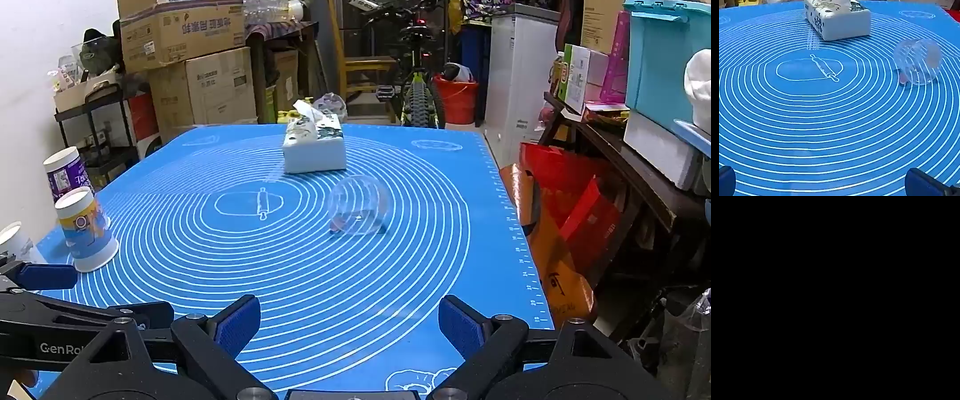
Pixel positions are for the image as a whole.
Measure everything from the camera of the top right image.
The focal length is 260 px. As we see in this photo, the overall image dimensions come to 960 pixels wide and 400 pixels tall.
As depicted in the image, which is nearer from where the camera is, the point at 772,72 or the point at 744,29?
the point at 772,72

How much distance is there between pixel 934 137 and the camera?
271mm

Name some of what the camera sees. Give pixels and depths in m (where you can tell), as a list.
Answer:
- white tissue box (837, 16): 0.427 m
- blue mat (822, 124): 0.286 m
- clear plastic cup (917, 61)

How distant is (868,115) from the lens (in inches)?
11.72

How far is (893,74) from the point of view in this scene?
1.206 ft

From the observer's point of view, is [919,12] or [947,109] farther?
[919,12]

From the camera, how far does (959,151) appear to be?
0.253m

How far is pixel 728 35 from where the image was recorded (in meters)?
0.484

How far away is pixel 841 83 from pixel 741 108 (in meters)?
0.135

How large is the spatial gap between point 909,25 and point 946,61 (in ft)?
0.517

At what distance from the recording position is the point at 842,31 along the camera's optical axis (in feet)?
1.459

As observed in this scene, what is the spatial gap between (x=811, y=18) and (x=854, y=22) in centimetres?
9.3

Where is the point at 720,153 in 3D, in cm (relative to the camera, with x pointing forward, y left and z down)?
(24.7, 12.4, 5.7)

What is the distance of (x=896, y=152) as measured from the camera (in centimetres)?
25.3

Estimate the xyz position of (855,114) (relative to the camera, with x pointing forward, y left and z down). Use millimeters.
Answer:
(300, -19, 19)

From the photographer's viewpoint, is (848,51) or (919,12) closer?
(848,51)

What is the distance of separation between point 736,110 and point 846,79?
152 mm

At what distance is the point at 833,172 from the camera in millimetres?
233
